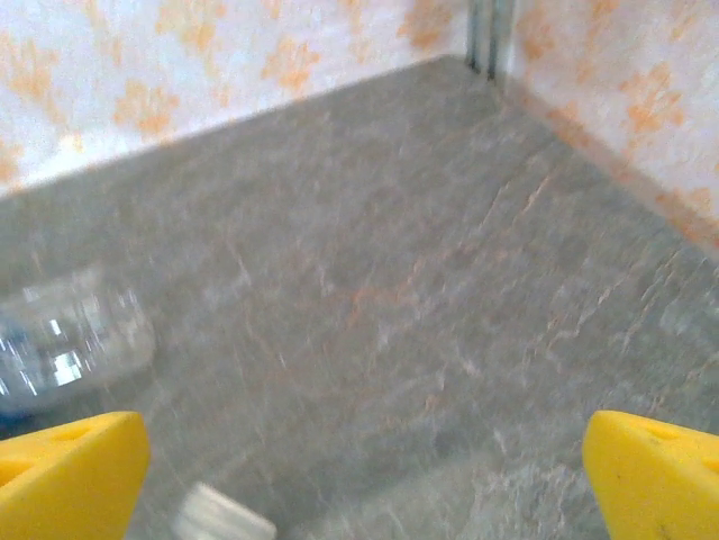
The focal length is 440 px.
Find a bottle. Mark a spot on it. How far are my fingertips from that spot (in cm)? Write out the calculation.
Where the fingertips would meet: pixel (365, 431), depth ≈ 9.3 cm
Bottle: pixel (75, 332), depth ≈ 22.7 cm
Ahead = object depth - fingertip depth = 22.7 - 9.3 = 13.4 cm
Right of the fingertips ≈ -15.1 cm
Down from the fingertips ≈ -0.1 cm
Distance = √(ahead² + right² + down²) = √(13.4² + (-15.1)² + (-0.1)²) = 20.2 cm
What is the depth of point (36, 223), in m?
0.376
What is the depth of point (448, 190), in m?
0.334
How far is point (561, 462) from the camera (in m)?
0.204
